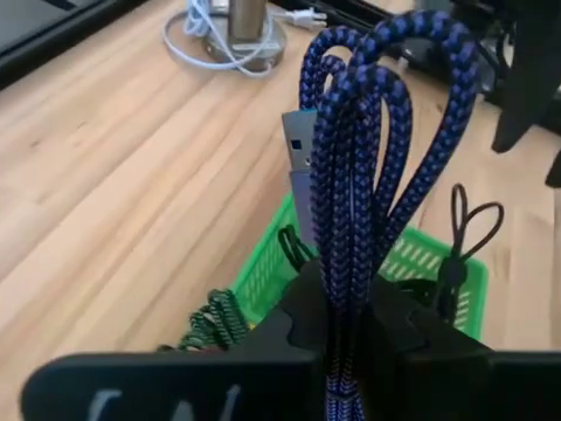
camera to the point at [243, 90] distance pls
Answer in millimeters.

403 millimeters

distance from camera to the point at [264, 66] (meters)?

0.423 meters

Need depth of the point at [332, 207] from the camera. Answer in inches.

3.1 inches

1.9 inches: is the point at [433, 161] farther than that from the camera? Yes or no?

Yes

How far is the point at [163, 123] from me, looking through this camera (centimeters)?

35.7 centimeters

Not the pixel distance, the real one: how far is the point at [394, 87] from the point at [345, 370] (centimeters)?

6.2 centimeters

